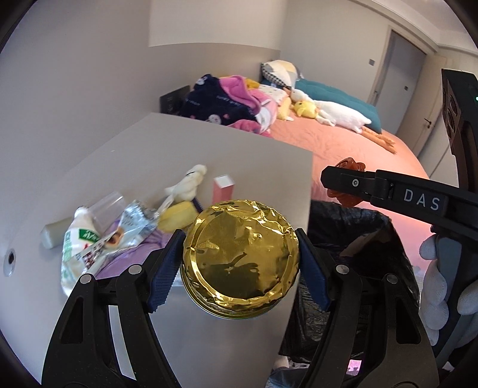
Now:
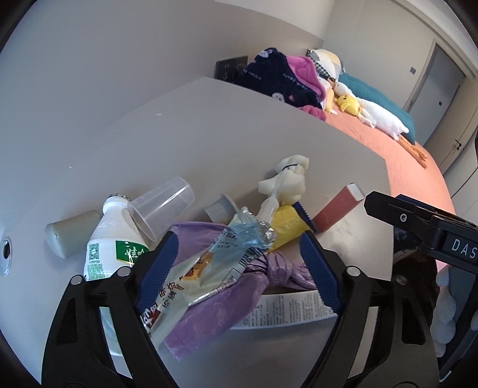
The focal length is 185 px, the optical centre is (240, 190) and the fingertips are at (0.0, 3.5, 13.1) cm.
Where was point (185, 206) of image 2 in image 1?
[120, 208]
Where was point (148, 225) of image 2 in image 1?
[97, 221]
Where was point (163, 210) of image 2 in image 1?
[107, 212]
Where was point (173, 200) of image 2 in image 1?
[113, 205]
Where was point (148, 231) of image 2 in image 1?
[99, 225]
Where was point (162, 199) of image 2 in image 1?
[106, 205]
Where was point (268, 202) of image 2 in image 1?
[166, 200]
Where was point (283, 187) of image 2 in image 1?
[178, 189]
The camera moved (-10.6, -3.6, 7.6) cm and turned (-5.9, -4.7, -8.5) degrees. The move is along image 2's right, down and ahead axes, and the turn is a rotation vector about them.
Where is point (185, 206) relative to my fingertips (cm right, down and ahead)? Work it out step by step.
Match in image 1: (120, 208)
Lens distortion: too large to triangulate
Depth by eye ≈ 16.7 cm
Right of the camera ≈ -5.2 cm
Down from the camera ≈ 1.5 cm
Offset = (right, down, depth) − fingertips = (-5.2, 1.5, 16.7) − (0.0, 3.5, 13.1) = (-5.2, -2.0, 3.6) cm
Between the fingers? no
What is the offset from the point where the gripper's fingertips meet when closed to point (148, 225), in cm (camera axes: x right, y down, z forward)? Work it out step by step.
Match in image 1: (97, 221)
Lens distortion: large, but it mostly cancels out here
Corrected for the turn = (97, 221) rotated by (5.9, 4.7, 8.5) degrees = (119, 182)
Shift in y = 182 − 225 = -43 px
Pixels from centre = 182 − 190 = -8 px
Depth = (focal length × move down − pixels from centre × move ahead) / shift = (185 × (-3.6) − (-8) × 7.6) / (-43) = (-666 − (-60.8)) / (-43) = -605.2 / (-43) = 14.1 cm
Right of the camera ≈ -7.8 cm
Down from the camera ≈ 3.0 cm
Offset = (right, down, depth) − fingertips = (-7.8, 3.0, 14.1) − (0.0, 3.5, 13.1) = (-7.8, -0.5, 1.0) cm
Between the fingers? no
